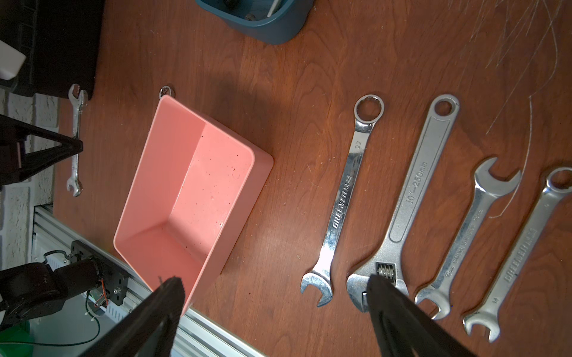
As far as I can tell, the spot at pixel (464, 92) is 207 mm from the camera.
The distance between the lens and the spot at pixel (434, 48) is 215 mm.
The spot at pixel (428, 236) appears at a camera distance of 224 mm.
The estimated depth of the spot at pixel (472, 13) from the camera is 203 mm.
A straight line from the spot at pixel (434, 48) to the spot at pixel (428, 236) would be 191 mm long.
Seen from the camera, the spot at pixel (325, 224) lies at a depth of 265 mm.
From the lens, the spot at pixel (231, 17) is about 231 mm away.
